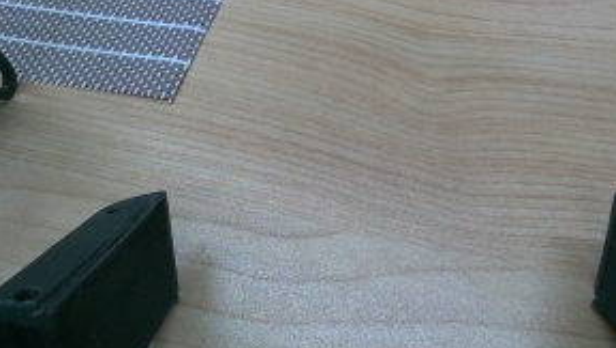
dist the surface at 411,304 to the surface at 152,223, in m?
0.053
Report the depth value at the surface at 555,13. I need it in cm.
13.0
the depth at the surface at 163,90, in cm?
12.6
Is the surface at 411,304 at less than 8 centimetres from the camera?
no
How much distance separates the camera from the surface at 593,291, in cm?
9.3
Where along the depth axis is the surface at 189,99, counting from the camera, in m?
0.124
